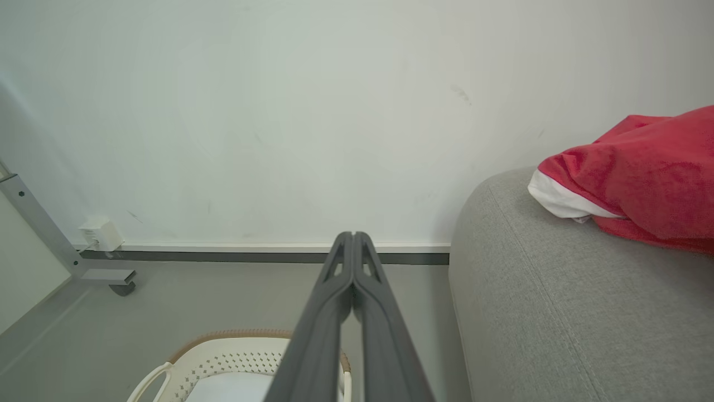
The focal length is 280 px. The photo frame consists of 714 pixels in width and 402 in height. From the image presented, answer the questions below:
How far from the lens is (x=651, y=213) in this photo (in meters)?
0.217

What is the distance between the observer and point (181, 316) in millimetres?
686

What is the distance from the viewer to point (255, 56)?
0.514m

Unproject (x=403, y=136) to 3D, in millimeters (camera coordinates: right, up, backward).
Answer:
(100, 179, -563)

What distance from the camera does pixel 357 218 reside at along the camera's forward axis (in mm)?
696

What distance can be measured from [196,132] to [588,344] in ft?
2.469

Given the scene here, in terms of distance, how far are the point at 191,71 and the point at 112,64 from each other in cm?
18.5

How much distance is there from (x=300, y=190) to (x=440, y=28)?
434mm

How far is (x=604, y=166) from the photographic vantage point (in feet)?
0.808

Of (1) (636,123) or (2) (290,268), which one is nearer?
(1) (636,123)

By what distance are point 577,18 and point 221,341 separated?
800 millimetres

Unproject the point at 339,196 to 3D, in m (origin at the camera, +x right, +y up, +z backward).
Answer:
(-0.037, 0.063, -0.665)

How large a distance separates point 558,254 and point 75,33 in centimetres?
94.0

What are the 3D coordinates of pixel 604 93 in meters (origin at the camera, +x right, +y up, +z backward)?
(0.454, 0.234, -0.465)

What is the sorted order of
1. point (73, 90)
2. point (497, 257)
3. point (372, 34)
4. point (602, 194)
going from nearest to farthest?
point (602, 194) → point (497, 257) → point (372, 34) → point (73, 90)

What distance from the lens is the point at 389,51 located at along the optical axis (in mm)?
480

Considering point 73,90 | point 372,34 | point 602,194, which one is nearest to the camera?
point 602,194

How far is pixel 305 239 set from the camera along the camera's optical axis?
0.758 meters

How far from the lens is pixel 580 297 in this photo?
0.229 metres

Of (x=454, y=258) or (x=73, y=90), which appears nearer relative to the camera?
(x=454, y=258)

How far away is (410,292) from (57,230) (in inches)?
36.87

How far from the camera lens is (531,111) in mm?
501

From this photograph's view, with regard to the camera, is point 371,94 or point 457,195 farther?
point 457,195
